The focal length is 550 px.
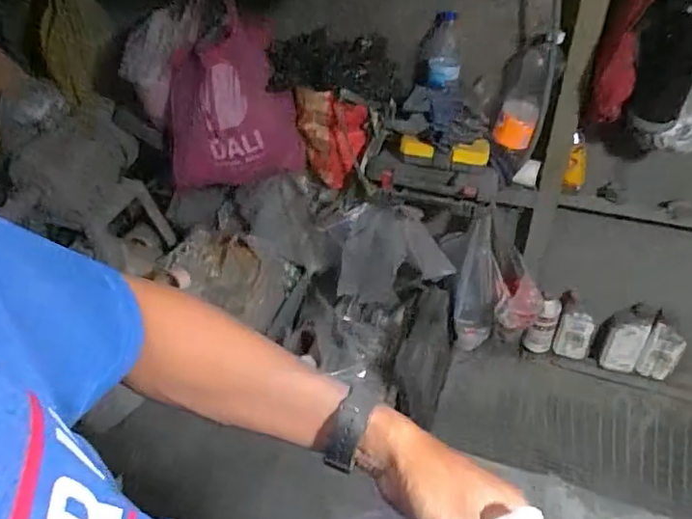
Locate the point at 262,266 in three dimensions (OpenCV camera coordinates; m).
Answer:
(-0.236, 0.020, 1.545)

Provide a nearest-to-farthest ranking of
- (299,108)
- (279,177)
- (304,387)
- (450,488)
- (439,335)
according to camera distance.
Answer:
(450,488) < (304,387) < (299,108) < (279,177) < (439,335)

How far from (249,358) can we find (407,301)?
1.095 m

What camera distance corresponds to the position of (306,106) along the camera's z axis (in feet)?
3.906

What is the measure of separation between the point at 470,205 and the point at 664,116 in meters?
0.396

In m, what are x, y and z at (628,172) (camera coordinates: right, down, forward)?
(0.642, -0.198, 1.221)

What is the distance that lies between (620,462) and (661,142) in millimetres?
869

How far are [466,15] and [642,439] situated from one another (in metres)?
1.161

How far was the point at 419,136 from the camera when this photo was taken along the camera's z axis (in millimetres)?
1180

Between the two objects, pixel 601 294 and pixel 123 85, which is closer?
pixel 123 85

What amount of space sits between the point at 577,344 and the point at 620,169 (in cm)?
52.3

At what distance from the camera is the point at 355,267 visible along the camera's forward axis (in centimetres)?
146.8

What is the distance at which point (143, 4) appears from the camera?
117.5 cm

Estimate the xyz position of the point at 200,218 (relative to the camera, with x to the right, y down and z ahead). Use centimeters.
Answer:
(-39.9, -11.2, 151.0)

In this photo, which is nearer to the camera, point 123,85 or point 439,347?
point 123,85

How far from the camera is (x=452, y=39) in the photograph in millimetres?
1213

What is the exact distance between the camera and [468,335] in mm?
1456

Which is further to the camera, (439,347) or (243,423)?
(439,347)

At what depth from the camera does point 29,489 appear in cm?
22.3

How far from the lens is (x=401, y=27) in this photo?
47.07 inches

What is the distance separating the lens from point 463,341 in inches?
57.56

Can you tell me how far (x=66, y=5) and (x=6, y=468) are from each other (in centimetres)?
126.2

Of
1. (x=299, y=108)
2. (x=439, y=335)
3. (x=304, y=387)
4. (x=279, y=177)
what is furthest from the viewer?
(x=439, y=335)
